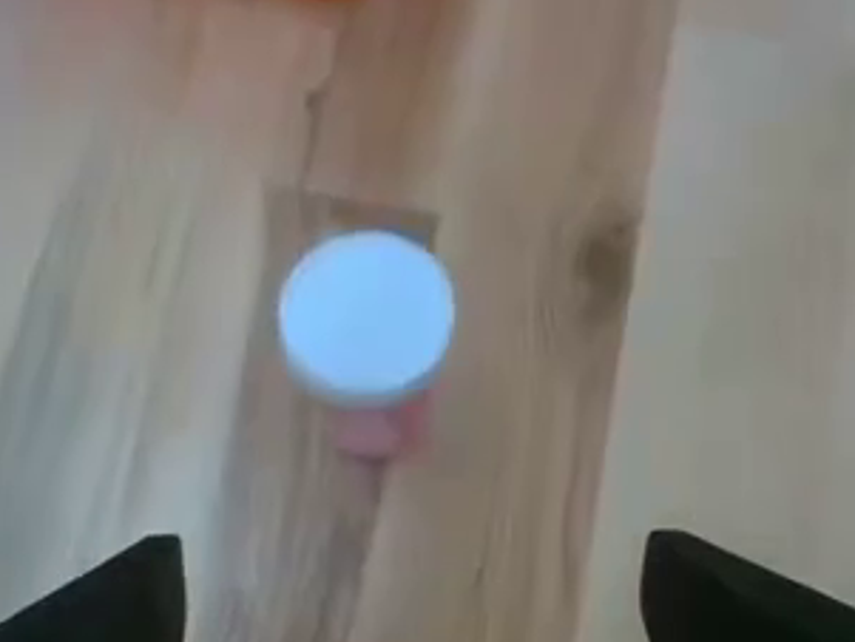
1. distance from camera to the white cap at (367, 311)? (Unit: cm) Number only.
13.8
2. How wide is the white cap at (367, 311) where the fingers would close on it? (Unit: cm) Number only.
2.6
